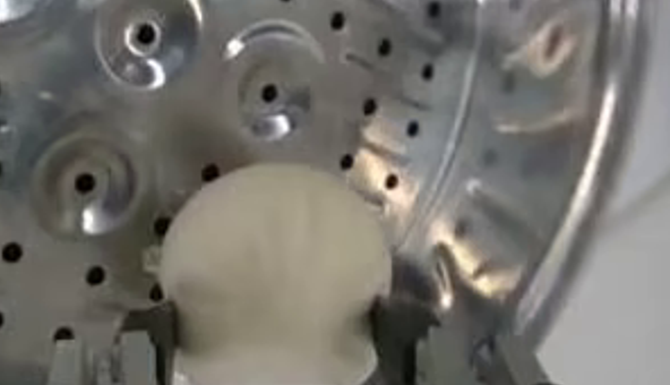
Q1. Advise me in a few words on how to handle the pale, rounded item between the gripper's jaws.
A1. Grip gently to avoid squashing it.

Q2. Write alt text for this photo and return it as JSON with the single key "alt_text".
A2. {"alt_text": "A gripper holding a smooth, cream-coloured rounded item over a shiny metal tray with holes"}

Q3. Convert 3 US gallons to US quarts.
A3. 3 US gallons is equal to 12 US quarts.

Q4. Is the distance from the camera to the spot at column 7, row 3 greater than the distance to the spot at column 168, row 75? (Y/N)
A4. N.

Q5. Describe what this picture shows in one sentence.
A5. A gripper's dark jaws hold a pale, rounded, bun-like item above a shiny, perforated metal steamer tray.

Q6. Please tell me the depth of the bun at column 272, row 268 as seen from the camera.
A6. Around 23.4 cm.

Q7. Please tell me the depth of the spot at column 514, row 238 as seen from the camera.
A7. Around 28.9 cm.

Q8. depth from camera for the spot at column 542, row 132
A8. Around 28.9 cm.

